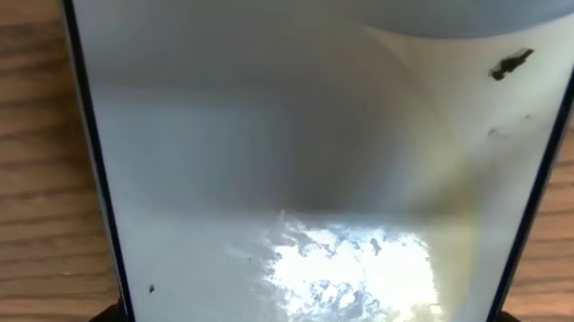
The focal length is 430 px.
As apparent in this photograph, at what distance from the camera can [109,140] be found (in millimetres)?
80

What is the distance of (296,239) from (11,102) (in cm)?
6.5

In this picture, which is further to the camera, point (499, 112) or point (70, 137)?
point (70, 137)

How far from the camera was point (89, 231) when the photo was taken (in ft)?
0.359

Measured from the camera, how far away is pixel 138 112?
77mm

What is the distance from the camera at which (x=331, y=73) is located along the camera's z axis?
0.240 feet

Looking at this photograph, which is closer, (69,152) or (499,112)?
(499,112)

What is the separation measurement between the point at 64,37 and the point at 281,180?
0.161 feet

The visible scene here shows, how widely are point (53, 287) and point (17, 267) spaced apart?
10 mm

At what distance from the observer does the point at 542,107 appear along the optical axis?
0.074m

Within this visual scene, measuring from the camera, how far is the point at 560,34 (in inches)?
2.73

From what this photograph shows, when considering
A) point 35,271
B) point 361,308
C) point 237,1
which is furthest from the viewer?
point 35,271

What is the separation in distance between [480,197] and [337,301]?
36 mm

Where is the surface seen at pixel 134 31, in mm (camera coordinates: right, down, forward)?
(-25, -21, 73)

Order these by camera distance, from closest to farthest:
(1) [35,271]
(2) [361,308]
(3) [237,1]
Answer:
(3) [237,1]
(2) [361,308]
(1) [35,271]

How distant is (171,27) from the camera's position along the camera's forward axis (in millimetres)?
72

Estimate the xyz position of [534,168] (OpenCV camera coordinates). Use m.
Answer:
(0.048, 0.001, 0.079)

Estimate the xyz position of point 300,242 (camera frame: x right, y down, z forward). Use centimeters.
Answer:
(0.3, 1.6, 8.5)

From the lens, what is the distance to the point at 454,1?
6.8 cm

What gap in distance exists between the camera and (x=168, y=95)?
76 millimetres

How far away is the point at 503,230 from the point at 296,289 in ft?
0.145

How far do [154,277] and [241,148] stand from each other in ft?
0.111

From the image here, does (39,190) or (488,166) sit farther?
(39,190)
